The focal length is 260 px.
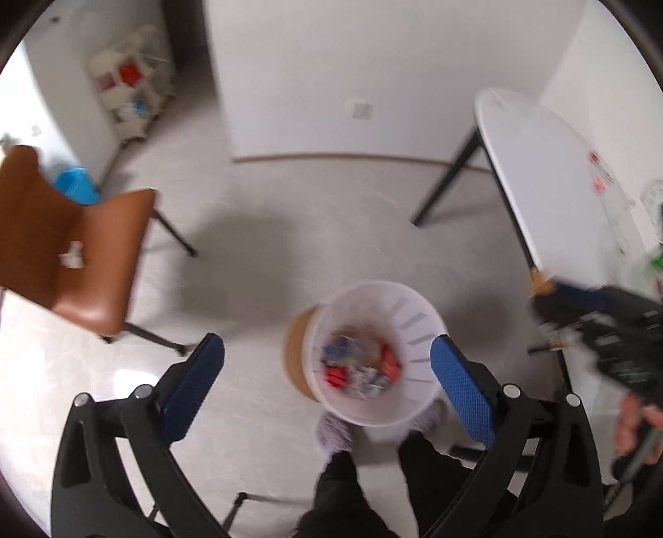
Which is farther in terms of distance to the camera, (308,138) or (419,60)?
(308,138)

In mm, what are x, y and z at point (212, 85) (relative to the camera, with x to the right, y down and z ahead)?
(-1022, -1650, 1675)

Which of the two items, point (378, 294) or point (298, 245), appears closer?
point (378, 294)

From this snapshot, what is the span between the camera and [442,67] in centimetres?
77.4

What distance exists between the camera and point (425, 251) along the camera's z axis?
1.100 metres

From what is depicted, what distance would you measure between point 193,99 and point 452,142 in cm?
199.2

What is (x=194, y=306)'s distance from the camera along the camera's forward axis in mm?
928

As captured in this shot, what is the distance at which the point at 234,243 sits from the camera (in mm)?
1057

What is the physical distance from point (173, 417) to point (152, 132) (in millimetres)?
2130

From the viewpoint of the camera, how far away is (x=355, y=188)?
1.228 m

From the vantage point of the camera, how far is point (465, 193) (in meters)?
1.284

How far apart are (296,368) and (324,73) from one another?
109.8 cm

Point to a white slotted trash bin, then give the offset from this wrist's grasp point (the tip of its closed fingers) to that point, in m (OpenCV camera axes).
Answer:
(414, 318), offset (0.176, 0.065, 0.357)

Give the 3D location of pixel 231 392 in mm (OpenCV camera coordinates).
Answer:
(-349, 450, 811)

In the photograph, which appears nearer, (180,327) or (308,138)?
(180,327)

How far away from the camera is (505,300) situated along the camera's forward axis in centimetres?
102.2

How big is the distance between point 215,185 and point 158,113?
46.22 inches

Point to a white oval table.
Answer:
(551, 174)

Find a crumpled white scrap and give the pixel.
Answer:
[72,258]

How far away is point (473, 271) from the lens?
1075mm
